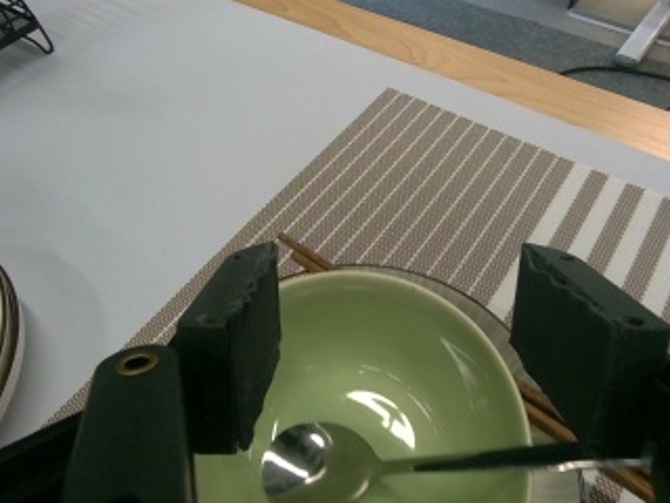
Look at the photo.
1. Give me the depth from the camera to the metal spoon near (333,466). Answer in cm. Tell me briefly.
Looks like 18.6 centimeters.
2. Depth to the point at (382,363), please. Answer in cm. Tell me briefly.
20.5 centimeters, roughly.
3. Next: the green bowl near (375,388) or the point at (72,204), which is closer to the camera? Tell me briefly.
Looks like the green bowl near (375,388).
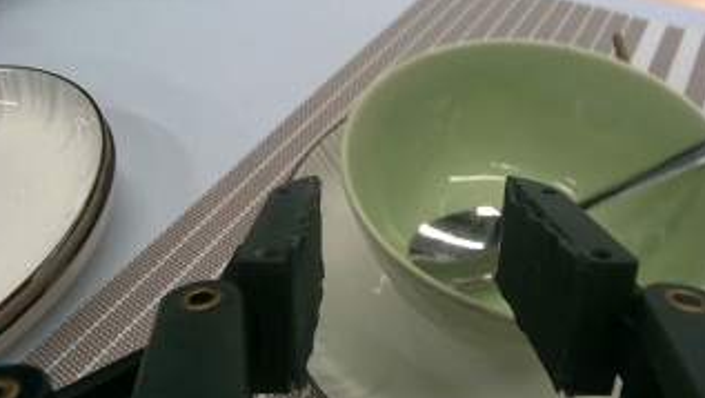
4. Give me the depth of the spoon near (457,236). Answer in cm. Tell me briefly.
Looks like 18.0 centimeters.
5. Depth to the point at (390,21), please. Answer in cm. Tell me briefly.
33.5 centimeters, roughly.
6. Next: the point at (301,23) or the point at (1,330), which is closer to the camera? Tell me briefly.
Looks like the point at (1,330).
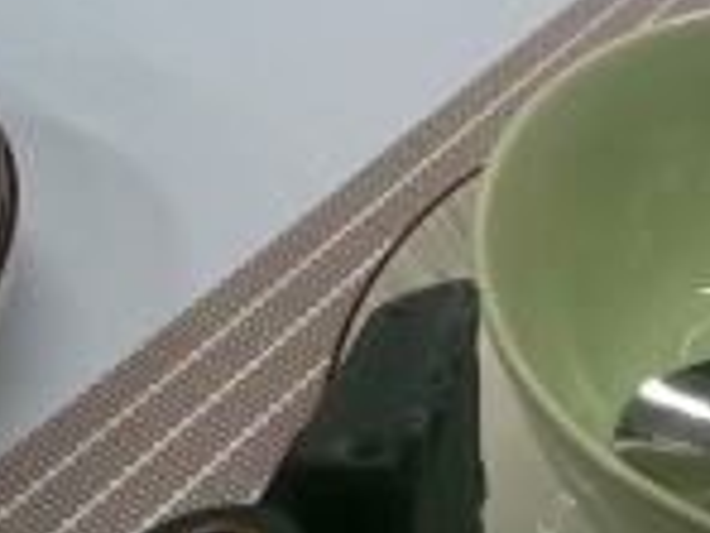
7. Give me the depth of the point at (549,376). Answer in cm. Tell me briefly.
Looks like 17.8 centimeters.
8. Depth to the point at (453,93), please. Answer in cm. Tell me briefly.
30.1 centimeters, roughly.
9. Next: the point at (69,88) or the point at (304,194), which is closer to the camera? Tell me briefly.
Looks like the point at (304,194).
